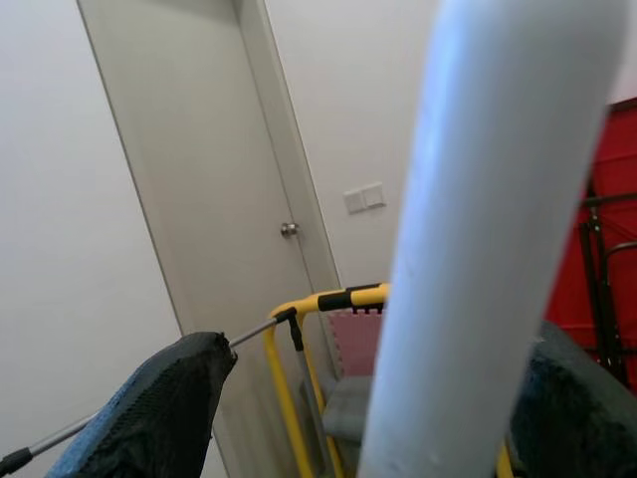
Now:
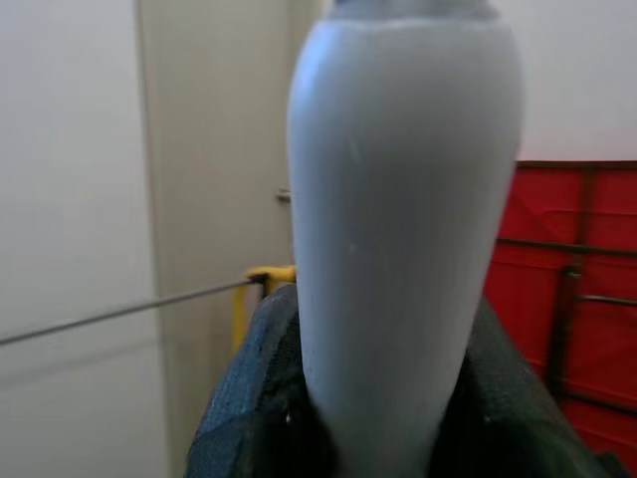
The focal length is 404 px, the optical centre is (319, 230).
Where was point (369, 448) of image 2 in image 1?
out of view
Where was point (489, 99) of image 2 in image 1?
moved
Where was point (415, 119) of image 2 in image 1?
out of view
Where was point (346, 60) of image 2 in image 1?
moved
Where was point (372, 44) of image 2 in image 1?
moved
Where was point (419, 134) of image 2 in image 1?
out of view
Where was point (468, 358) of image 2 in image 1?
on the gripper
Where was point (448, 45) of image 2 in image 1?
out of view
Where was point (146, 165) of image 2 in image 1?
[148, 232]
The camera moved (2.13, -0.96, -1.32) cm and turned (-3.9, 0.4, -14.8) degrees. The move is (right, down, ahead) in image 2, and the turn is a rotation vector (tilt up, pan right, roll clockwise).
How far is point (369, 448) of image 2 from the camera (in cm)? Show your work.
Match in image 1: out of view, so can't triangulate
Estimated depth ≈ 6.0 cm
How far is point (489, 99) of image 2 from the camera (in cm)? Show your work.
Match in image 1: it moved, so can't triangulate
Estimated depth ≈ 5.6 cm
